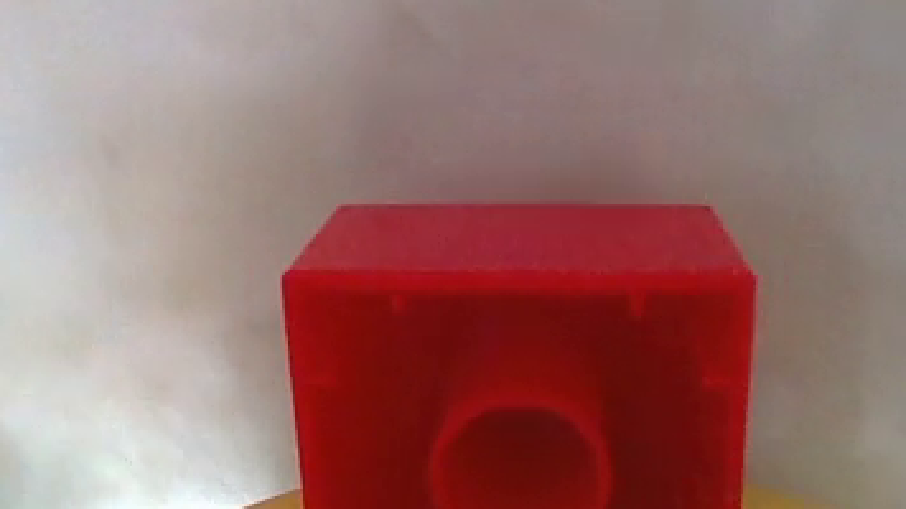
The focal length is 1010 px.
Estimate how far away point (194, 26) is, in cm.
9.1
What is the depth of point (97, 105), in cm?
9.4
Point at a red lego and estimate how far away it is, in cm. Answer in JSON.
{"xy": [517, 380], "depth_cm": 6.8}
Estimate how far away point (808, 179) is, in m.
0.087
